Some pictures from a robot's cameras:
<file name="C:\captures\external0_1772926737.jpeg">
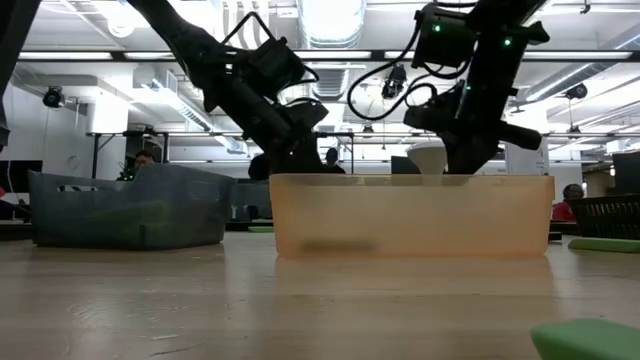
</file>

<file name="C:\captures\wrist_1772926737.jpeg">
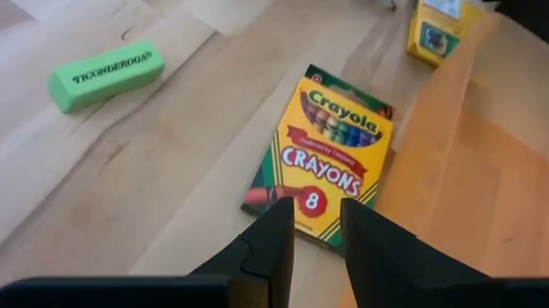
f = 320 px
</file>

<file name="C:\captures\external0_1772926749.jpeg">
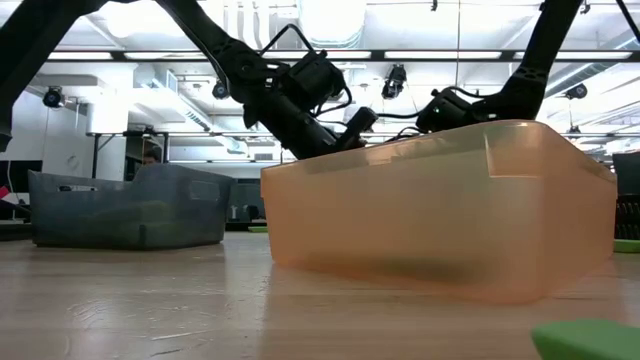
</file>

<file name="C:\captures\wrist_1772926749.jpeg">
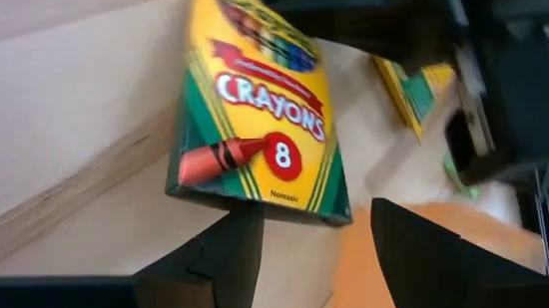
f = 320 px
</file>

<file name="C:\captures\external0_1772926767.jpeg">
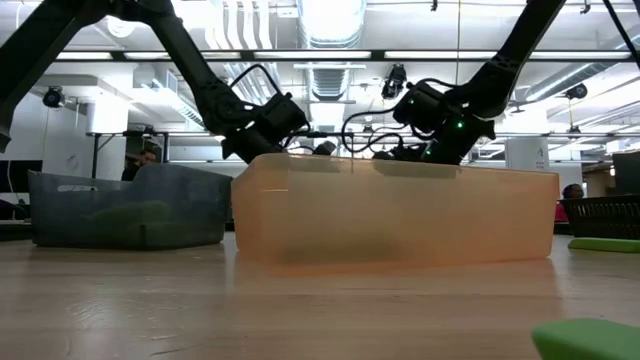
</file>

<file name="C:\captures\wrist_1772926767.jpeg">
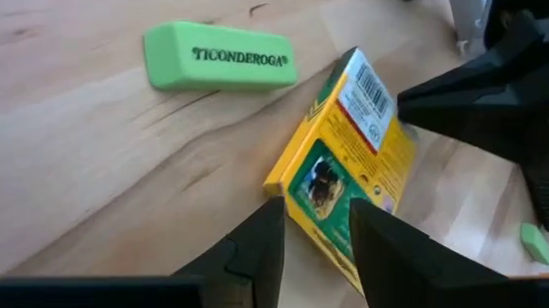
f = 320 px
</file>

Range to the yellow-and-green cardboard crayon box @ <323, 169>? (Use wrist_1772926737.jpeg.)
About 7.3 inches.
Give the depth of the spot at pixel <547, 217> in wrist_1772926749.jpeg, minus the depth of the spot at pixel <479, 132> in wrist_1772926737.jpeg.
7.4 inches.
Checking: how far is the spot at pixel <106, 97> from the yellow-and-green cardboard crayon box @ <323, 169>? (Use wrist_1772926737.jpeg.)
About 5.0 inches.
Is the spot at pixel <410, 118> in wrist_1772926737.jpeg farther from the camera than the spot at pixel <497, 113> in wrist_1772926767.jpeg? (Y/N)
Y.
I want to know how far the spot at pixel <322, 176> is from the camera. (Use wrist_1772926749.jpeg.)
About 5.0 inches.
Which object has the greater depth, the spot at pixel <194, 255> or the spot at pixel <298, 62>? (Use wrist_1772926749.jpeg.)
The spot at pixel <298, 62>.
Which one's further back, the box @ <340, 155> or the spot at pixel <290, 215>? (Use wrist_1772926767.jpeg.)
The box @ <340, 155>.
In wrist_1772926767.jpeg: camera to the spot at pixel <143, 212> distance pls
About 4.1 inches.
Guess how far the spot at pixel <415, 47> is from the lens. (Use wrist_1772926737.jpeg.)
About 10.0 inches.
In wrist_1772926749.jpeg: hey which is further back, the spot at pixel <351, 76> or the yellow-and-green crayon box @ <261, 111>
The spot at pixel <351, 76>.
